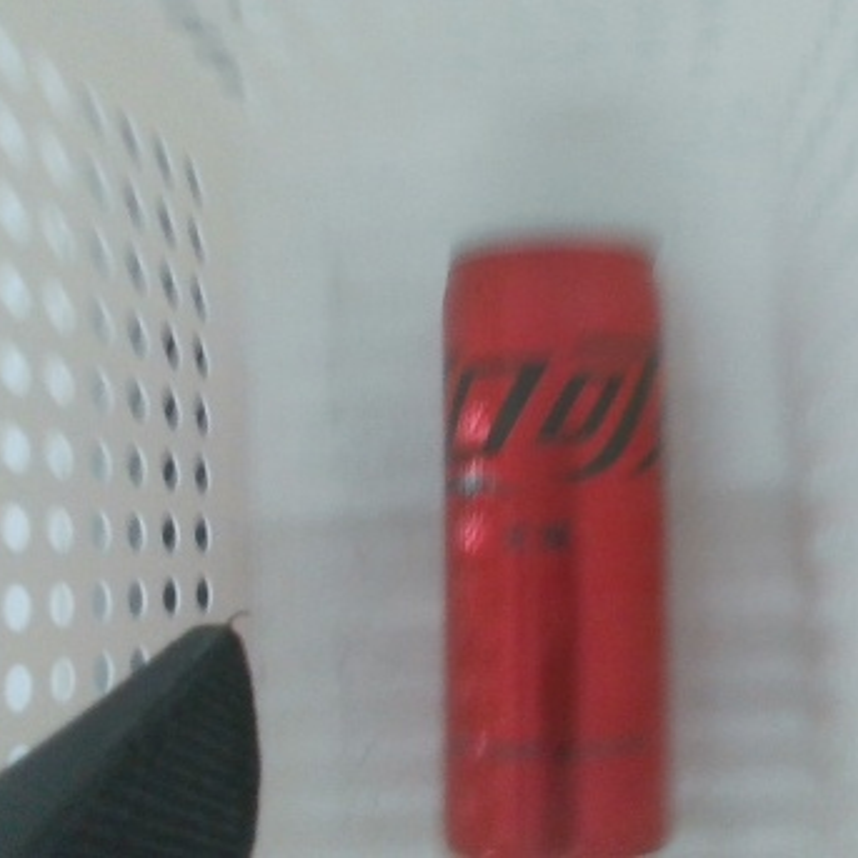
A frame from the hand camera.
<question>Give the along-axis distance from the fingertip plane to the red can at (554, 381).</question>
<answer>Something like 126 mm.</answer>
